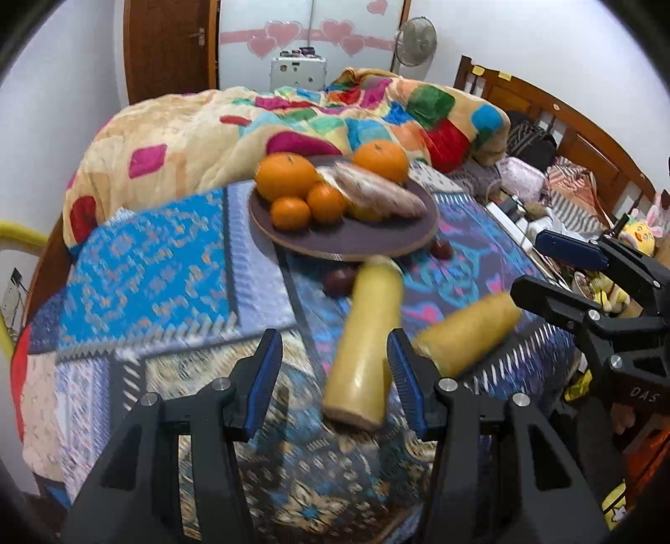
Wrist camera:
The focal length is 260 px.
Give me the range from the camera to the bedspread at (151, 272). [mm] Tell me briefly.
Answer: Relative to the camera, the bedspread at (151, 272) sits at a depth of 192 millimetres.
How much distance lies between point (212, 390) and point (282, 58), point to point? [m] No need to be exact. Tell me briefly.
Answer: The estimated distance from point (282, 58) to point (212, 390) is 1.80 metres.
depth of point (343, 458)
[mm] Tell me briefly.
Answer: From the lens, point (343, 458) is about 115 millimetres away.
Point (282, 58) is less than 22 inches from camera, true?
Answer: No.
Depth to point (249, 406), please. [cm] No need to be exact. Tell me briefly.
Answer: The estimated depth of point (249, 406) from the camera is 7 centimetres.
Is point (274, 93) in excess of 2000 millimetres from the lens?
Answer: No.
